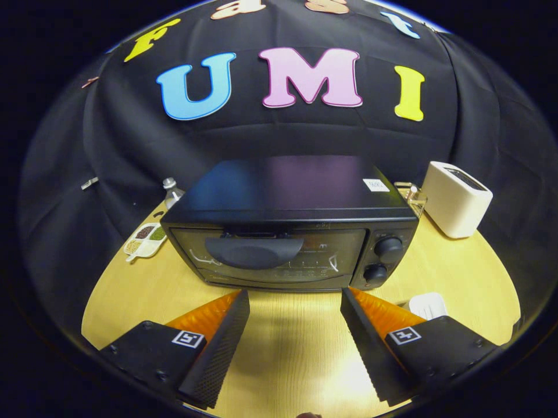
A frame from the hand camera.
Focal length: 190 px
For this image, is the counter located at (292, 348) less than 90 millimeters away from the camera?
no
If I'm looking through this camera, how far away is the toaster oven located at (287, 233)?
approximately 184 millimeters
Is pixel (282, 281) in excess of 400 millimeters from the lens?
no
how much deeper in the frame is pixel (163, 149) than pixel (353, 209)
approximately 515 millimeters
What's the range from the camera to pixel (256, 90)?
approximately 571 millimeters
